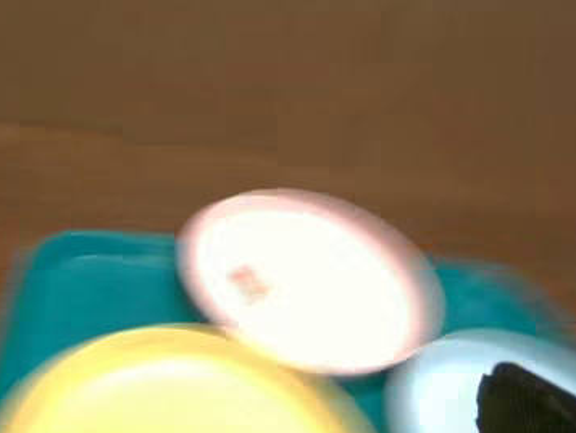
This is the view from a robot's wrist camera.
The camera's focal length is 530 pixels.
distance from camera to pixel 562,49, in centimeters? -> Approximately 68.0 centimeters
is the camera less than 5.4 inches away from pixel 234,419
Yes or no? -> No
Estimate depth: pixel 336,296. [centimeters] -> Approximately 41.1 centimeters
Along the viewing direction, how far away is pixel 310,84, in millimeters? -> Approximately 629 millimeters
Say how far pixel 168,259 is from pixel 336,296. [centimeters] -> Approximately 13.3 centimeters
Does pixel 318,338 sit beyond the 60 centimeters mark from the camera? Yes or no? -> No
